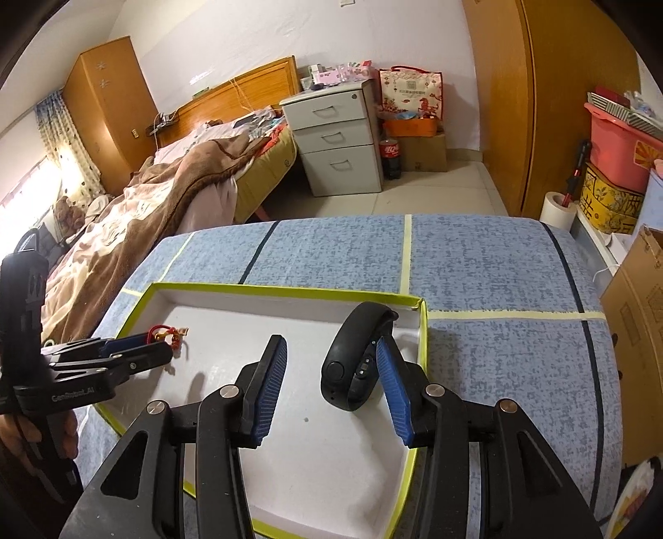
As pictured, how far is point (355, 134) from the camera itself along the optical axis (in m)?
1.050

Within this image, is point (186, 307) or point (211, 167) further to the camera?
point (211, 167)

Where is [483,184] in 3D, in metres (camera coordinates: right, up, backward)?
(0.833, 0.510, -1.132)

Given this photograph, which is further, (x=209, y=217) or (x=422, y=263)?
(x=209, y=217)

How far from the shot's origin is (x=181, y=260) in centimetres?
31.5

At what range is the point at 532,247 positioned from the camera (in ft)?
0.590

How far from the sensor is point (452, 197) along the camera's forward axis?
111.1 centimetres

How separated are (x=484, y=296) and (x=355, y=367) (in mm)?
122

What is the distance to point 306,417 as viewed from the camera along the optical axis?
142mm

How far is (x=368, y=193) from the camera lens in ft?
4.208

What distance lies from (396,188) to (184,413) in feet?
4.497

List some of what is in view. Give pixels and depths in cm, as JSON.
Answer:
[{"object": "round button", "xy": [335, 371], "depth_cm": 10.9}]

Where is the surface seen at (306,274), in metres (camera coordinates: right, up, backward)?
(-0.021, 0.004, -0.229)

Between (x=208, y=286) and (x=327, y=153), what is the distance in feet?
3.744

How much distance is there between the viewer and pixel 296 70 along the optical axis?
3.747ft

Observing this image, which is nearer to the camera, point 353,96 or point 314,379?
point 314,379

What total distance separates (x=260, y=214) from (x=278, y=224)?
1.003m

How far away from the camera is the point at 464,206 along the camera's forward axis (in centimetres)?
104.9
